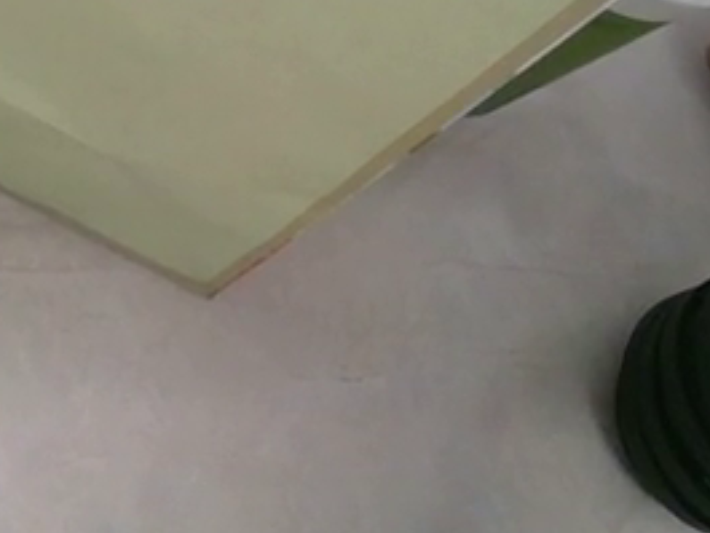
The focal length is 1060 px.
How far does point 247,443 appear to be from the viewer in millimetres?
319

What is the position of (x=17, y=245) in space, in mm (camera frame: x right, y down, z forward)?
(-99, -6, 299)

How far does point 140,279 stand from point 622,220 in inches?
8.14

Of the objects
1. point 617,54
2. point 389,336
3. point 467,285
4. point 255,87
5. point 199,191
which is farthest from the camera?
point 617,54

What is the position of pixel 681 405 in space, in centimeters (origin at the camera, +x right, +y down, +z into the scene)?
(10.3, 4.5, 36.1)

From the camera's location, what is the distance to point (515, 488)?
36.7 centimetres

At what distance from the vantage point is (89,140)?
26.5 centimetres

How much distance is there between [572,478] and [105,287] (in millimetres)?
178

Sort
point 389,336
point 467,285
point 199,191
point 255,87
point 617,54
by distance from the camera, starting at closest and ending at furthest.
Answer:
1. point 255,87
2. point 199,191
3. point 389,336
4. point 467,285
5. point 617,54

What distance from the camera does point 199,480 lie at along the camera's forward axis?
12.06 inches

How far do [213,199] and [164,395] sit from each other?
68mm

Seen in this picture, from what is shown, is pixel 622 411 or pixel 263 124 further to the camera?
pixel 622 411

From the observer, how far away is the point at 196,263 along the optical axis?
1.013ft

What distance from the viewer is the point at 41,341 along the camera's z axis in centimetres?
29.3

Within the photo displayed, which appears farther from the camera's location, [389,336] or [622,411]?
[622,411]

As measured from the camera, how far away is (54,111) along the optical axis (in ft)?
0.845

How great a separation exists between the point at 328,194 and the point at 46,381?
0.100 m

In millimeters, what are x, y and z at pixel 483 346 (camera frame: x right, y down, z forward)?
(43, 28, 380)

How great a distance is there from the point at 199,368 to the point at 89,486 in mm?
51

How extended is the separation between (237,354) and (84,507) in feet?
0.227

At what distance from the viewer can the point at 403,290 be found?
0.368 meters

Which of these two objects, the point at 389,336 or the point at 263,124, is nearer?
the point at 263,124

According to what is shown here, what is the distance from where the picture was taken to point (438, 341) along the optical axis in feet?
1.212
